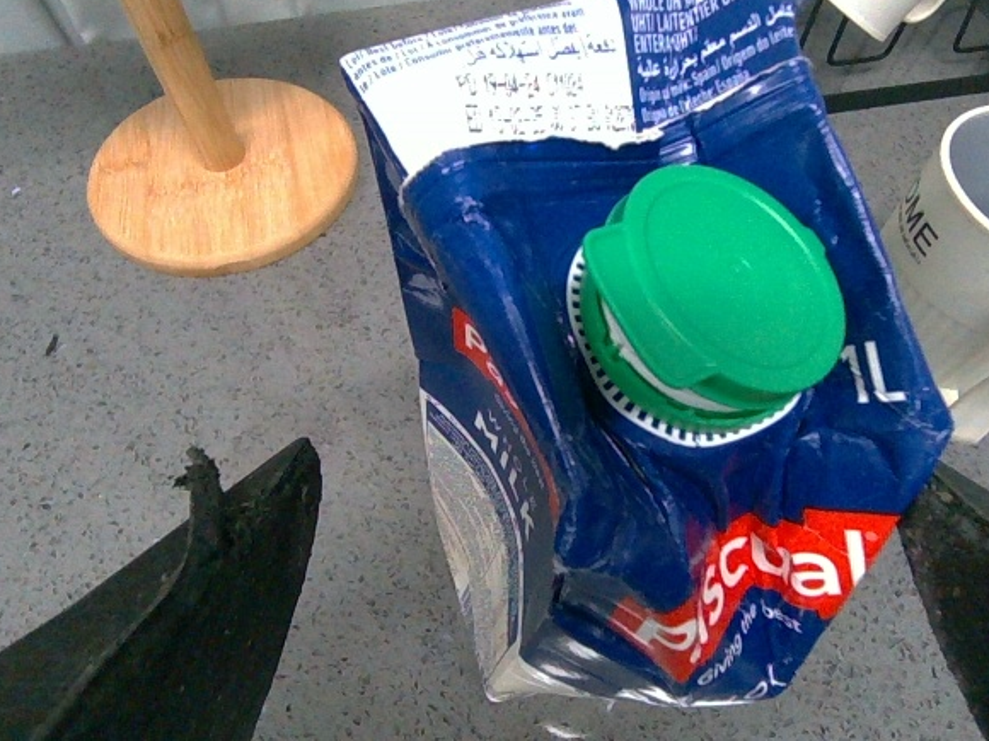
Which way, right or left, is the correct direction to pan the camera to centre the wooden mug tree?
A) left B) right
A
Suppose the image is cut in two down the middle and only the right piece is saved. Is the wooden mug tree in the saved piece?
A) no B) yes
A
